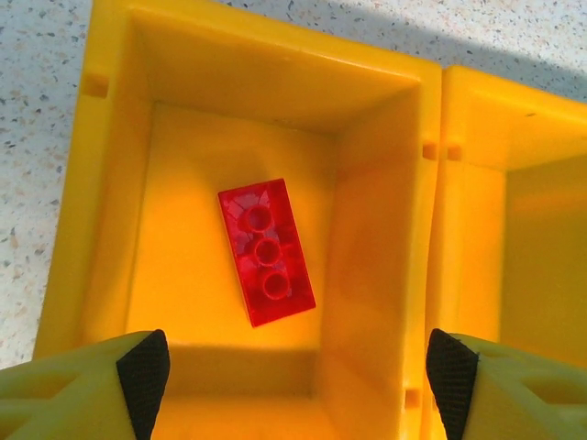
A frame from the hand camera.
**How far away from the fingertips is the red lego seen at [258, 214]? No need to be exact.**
Approx. 8 centimetres.

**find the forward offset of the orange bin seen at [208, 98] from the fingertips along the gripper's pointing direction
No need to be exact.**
Approx. 10 centimetres.

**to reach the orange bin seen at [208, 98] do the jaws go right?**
No.

